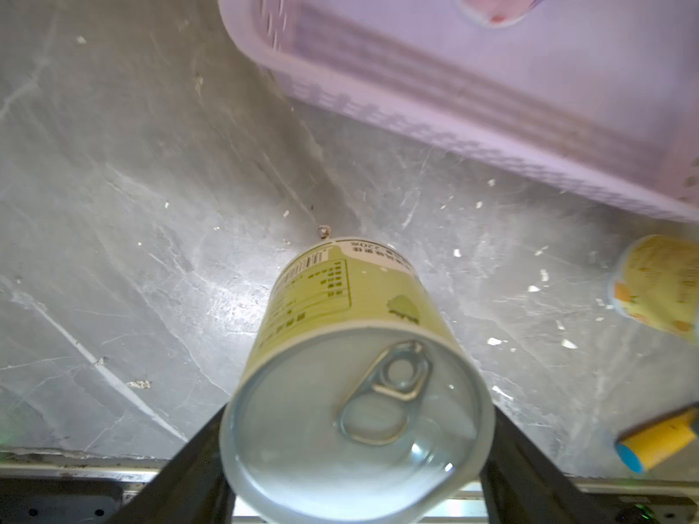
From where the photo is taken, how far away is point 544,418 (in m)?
0.289

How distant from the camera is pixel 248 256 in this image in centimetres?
20.5

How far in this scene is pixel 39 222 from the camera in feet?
0.591

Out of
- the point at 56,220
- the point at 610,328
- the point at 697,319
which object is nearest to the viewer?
the point at 56,220

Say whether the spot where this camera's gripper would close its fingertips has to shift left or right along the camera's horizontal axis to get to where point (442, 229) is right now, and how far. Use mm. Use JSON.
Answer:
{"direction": "right", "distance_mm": 70}

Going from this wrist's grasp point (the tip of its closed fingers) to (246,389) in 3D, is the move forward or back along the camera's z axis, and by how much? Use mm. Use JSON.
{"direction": "back", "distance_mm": 26}

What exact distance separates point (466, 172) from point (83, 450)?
1.116 feet

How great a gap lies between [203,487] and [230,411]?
0.085 feet

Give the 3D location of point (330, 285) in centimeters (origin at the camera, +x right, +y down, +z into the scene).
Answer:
(-0.6, 0.6, 8.6)

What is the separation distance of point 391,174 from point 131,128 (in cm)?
16.4

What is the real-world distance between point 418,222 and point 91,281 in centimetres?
22.4

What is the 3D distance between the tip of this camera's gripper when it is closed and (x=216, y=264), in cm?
14.9

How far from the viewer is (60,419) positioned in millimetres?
212

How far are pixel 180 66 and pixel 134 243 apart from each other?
0.350ft

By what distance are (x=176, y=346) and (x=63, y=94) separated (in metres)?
0.157

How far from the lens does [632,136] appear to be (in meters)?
0.227

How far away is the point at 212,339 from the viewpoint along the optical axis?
0.706 ft

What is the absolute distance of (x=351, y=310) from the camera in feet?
0.237

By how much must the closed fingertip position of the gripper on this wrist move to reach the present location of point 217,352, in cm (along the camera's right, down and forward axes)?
(-9.9, 1.4, 12.2)

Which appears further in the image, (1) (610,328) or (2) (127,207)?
(1) (610,328)

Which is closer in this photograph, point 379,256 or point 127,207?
point 379,256

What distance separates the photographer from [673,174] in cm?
23.2

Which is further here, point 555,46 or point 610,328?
point 610,328

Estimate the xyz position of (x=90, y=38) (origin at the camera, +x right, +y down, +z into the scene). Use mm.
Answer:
(-144, -117, 162)

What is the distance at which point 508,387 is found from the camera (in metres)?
0.271

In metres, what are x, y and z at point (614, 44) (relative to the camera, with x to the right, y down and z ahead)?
(0.195, -0.150, 0.207)

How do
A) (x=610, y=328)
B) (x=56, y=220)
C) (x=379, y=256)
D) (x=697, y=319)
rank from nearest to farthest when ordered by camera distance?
(x=379, y=256) → (x=56, y=220) → (x=697, y=319) → (x=610, y=328)
